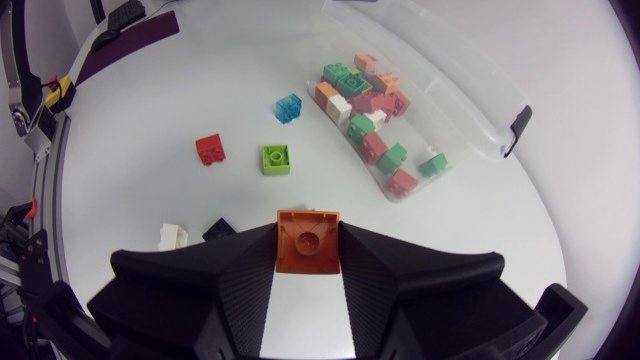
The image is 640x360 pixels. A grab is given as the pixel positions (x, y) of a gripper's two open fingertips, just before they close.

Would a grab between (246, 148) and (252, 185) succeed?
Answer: No

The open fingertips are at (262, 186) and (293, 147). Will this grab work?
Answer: Yes

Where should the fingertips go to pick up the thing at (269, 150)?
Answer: [[254, 165], [297, 162]]

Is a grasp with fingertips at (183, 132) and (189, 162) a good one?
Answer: No

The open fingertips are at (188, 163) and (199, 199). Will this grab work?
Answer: No

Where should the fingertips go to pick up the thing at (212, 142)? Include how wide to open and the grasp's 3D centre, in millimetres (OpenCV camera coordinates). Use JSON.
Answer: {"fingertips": [[194, 175], [222, 133]], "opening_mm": 71, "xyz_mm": [-132, -20, 274]}

